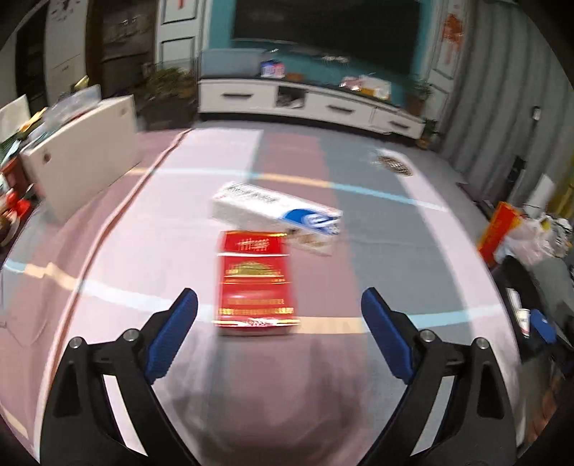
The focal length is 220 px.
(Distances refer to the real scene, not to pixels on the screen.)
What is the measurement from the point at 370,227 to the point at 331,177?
0.357ft

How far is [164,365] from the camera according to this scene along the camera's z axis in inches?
2.58

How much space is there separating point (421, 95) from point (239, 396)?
100.02 inches

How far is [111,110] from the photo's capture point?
0.673 ft

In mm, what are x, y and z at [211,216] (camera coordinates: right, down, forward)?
(-74, -16, 237)

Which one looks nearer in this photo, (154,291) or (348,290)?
(154,291)

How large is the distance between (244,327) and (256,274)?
0.140ft

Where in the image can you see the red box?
[255,283]

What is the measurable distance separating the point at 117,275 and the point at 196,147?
266mm

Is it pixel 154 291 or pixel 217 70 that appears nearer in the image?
pixel 154 291

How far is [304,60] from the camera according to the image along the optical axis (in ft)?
4.817

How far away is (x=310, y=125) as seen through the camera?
1.691 metres

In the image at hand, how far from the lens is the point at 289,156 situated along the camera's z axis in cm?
35.7

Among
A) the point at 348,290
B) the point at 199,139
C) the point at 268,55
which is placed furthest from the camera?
the point at 268,55

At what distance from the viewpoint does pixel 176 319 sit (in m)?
0.083

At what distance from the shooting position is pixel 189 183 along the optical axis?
0.907 feet

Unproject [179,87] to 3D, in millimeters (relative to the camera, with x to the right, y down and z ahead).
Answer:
(-813, -1186, 1405)

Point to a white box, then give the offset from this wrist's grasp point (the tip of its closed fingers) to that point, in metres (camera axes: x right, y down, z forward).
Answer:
(276, 215), offset (-0.001, -0.050, 0.086)

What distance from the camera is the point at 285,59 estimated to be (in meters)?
1.459
